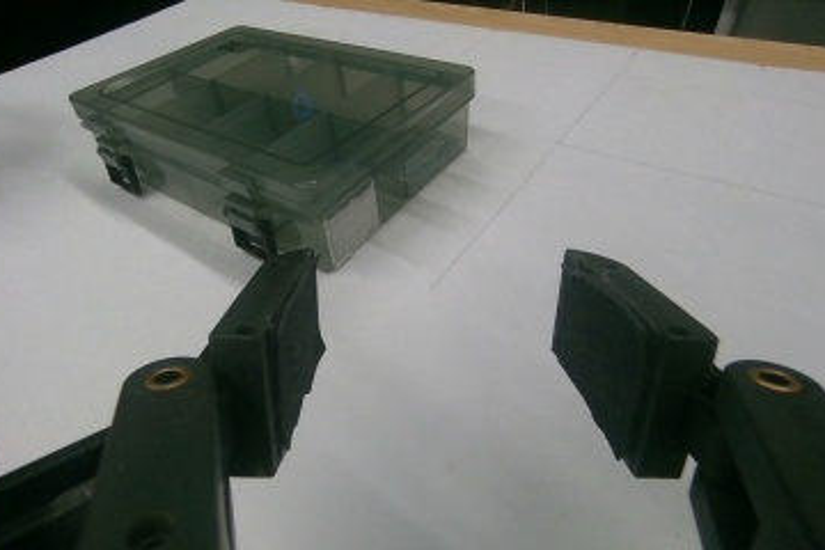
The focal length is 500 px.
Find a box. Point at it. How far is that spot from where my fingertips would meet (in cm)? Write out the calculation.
Where the fingertips would meet: pixel (437, 303), depth: about 11.2 cm
Box: pixel (340, 154), depth: about 21.1 cm
Forward = object depth - fingertip depth = 21.1 - 11.2 = 9.9 cm
Right of the fingertips: about -3.3 cm
Down from the fingertips: about -5.7 cm
Distance = sqrt(forward^2 + right^2 + down^2) = sqrt(9.9^2 + (-3.3)^2 + (-5.7)^2) = 11.9 cm
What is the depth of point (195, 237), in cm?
26.0
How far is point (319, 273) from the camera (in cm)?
23.1
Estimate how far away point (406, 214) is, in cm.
25.7
